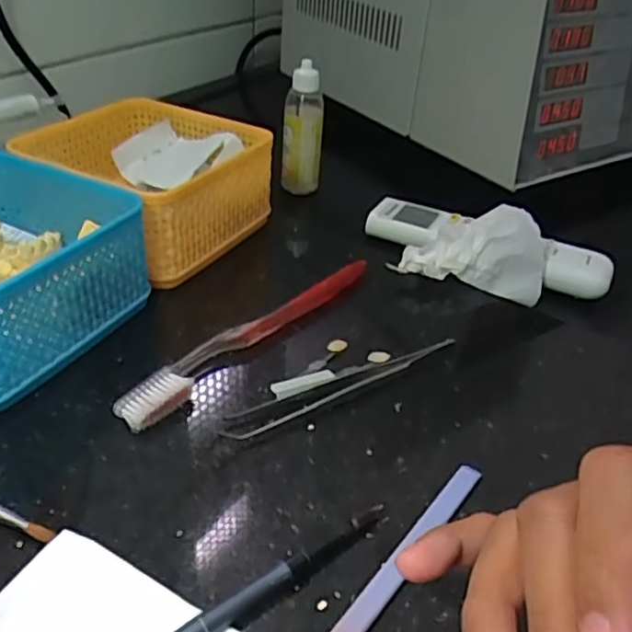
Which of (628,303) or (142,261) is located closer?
(142,261)

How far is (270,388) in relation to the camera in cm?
32.3

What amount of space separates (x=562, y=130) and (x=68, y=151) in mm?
394

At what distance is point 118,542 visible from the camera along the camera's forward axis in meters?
0.255

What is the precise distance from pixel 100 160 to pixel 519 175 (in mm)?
330

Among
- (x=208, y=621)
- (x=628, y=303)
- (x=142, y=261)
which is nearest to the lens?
(x=208, y=621)

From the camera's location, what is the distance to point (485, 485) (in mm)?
289

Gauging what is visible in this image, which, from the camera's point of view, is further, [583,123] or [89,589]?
[583,123]

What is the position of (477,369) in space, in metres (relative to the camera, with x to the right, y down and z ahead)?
(0.087, 0.029, 0.353)

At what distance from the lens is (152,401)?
304 millimetres

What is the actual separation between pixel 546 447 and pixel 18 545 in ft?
0.769

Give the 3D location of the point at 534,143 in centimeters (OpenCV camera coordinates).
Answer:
(17.8, -14.1, 53.3)

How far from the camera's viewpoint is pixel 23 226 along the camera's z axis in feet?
1.362

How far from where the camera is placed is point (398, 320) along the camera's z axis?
1.313ft

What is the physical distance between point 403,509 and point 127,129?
361 millimetres

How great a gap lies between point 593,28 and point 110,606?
1.747 ft

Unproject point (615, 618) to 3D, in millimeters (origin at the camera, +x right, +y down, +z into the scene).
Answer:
(65, 65, 141)

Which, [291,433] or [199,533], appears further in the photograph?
[291,433]

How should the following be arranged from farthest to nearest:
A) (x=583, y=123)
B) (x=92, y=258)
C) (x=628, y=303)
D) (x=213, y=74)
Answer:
(x=213, y=74) > (x=628, y=303) > (x=583, y=123) > (x=92, y=258)

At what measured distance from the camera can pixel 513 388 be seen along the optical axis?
34.3cm

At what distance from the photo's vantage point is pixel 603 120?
577 mm

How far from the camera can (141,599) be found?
9.17 inches

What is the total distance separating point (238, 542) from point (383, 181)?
484 millimetres
